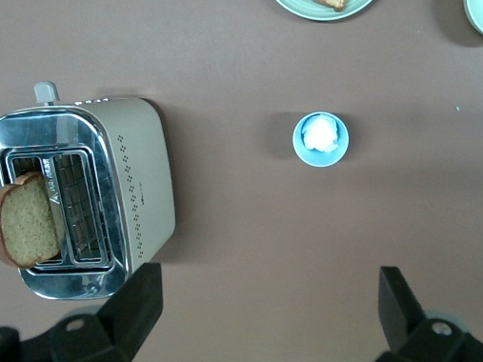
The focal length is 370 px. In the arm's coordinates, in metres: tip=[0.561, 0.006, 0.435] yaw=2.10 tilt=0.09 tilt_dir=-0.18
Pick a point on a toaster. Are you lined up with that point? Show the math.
Toaster: at (97, 150)
Spot straight below the gripper: (303, 145)
Offset right in the picture ≈ -0.238 m
Offset up in the picture ≈ 0.019 m
Picture right, in the arm's axes = (cos(yaw), sin(yaw)) = (cos(2.10), sin(2.10)) = (-0.505, 0.863)
Picture up, in the arm's axes = (-sin(yaw), cos(yaw)) = (-0.863, -0.505)
Move = offset right · picture right + offset up · picture up = -0.238 · (-0.505, 0.863) + 0.019 · (-0.863, -0.505) = (0.104, -0.215) m
Goal = tip + move = (0.561, 0.006) + (0.104, -0.215) = (0.665, -0.209) m
Distance to move = √(0.104² + (-0.215)²) = 0.239 m
Lined up (within 0.02 m)? 0.239 ≥ 0.02, so no
